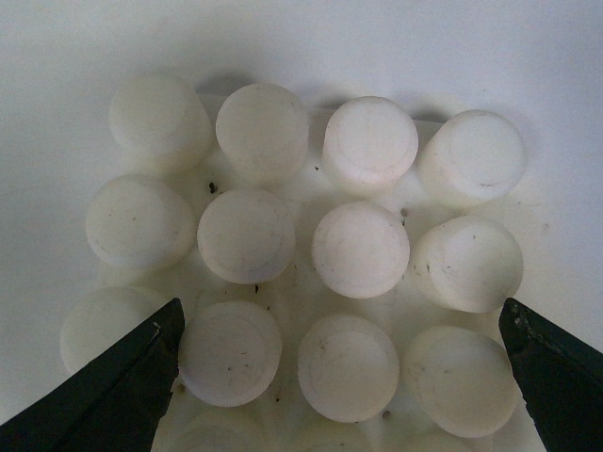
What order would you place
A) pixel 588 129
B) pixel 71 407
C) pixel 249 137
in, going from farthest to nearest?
pixel 588 129 → pixel 249 137 → pixel 71 407

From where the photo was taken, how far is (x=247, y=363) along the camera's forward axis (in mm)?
92

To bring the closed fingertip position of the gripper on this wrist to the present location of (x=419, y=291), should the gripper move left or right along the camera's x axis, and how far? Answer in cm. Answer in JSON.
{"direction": "right", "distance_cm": 2.8}

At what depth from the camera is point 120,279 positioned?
0.11m

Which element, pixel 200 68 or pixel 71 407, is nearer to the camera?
pixel 71 407

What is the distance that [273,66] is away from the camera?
13.1 centimetres

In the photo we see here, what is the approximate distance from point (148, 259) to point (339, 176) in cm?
5.7

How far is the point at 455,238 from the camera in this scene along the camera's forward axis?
0.10 meters

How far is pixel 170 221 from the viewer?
0.10 meters

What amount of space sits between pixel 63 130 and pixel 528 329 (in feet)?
0.50

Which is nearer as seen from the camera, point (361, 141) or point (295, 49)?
point (361, 141)

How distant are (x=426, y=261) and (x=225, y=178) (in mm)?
65

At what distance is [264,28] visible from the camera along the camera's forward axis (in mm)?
132

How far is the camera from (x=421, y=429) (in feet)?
0.35

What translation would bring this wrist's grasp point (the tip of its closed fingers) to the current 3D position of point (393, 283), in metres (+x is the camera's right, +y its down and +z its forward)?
(0.016, -0.008, -0.001)

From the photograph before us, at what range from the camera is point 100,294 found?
0.322 ft

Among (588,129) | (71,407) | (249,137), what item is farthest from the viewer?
(588,129)

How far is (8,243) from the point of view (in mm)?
122

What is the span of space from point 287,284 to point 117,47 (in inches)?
4.09

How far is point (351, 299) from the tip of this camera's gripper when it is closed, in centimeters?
1.6

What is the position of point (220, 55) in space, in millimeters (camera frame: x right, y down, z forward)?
(-29, -62, 131)

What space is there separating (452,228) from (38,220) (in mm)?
130

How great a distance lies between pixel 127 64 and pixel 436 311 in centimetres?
13.3

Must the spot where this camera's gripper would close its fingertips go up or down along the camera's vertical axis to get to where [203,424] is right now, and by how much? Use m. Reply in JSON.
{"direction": "down", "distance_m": 0.028}

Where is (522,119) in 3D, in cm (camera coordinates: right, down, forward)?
(7.5, -3.8, 12.6)

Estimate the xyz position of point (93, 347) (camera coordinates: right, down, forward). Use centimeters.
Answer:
(-5.3, 2.9, 9.4)

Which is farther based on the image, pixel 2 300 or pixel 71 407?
pixel 2 300
